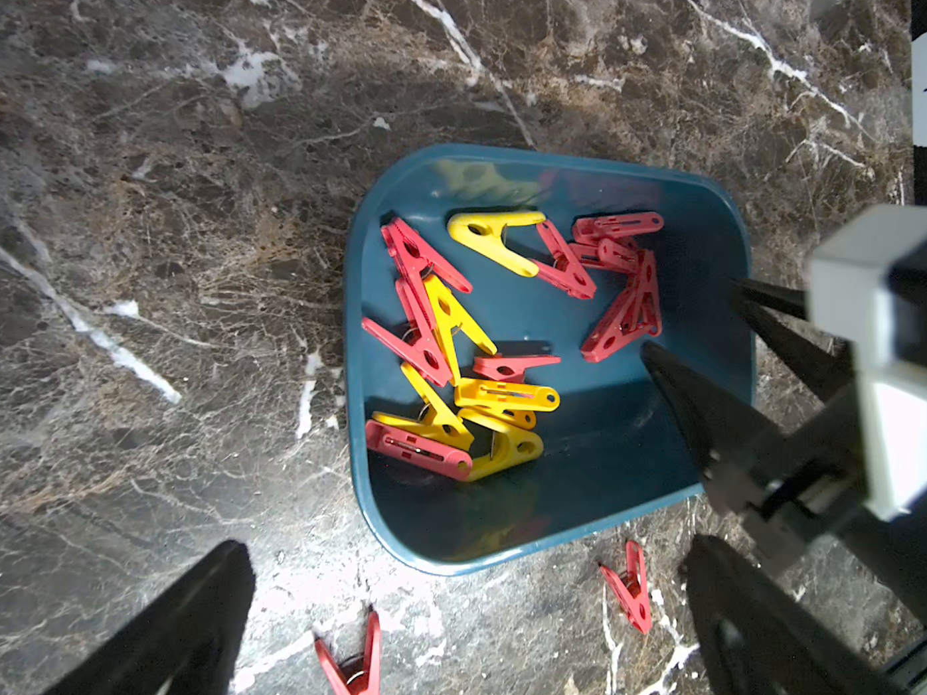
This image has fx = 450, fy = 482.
the red peg at column 503, row 369 lateral offset from the gripper axis: Right by 2.3 centimeters
the yellow clothespin at column 476, row 230 sideways correction: Right by 0.7 centimeters
measured fingertip distance to the red clothespin at column 627, row 585: 27.0 centimeters
the yellow clothespin at column 476, row 230 distance along gripper axis: 17.9 centimeters
end effector advance needed to reach the red peg at column 503, row 369: 15.2 centimeters
